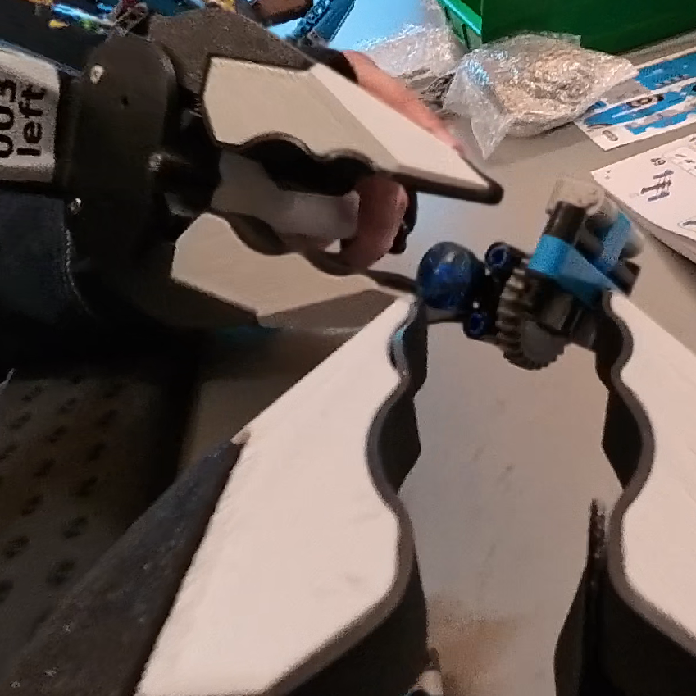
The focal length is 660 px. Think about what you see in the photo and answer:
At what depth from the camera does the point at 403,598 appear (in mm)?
71

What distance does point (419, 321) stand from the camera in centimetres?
12.6

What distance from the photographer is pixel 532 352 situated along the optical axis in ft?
0.455

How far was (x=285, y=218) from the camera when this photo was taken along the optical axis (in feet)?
0.822

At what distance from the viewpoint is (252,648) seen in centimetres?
7.0

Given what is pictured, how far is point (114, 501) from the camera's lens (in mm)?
308

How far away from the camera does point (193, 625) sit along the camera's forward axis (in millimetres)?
74

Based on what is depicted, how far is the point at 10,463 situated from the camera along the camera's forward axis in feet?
1.159
